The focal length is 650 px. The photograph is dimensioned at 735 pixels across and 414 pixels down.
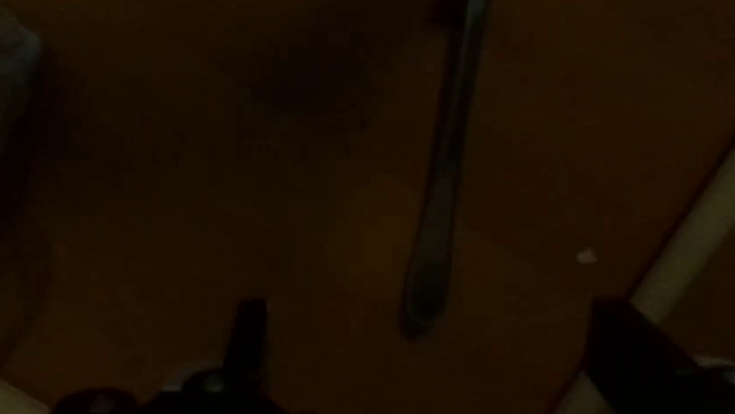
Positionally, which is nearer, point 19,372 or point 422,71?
point 422,71

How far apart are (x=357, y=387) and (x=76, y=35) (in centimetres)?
15.5

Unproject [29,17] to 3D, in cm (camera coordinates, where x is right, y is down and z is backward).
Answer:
(-11.1, -6.2, -20.8)

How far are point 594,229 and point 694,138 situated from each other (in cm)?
4.0

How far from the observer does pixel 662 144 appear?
21.2 cm

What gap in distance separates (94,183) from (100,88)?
0.109 feet

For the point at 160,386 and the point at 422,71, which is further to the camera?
the point at 160,386

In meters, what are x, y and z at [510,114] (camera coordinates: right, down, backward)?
(0.044, -0.029, -0.211)

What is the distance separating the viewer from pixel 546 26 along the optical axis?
0.670 ft

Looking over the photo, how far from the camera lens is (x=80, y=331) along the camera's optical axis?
0.234m

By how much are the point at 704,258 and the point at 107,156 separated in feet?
0.656

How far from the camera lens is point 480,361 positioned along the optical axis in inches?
9.07

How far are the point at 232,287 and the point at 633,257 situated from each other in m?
0.136

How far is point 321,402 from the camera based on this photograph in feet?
0.775

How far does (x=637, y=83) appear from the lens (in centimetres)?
20.8

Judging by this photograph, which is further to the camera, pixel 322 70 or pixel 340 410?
pixel 340 410

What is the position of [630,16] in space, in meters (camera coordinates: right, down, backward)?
(0.077, -0.056, -0.203)

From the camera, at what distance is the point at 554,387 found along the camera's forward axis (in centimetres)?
23.2

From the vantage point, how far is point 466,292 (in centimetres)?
22.5

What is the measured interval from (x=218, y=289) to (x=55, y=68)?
0.093m

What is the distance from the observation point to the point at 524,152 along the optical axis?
0.213m
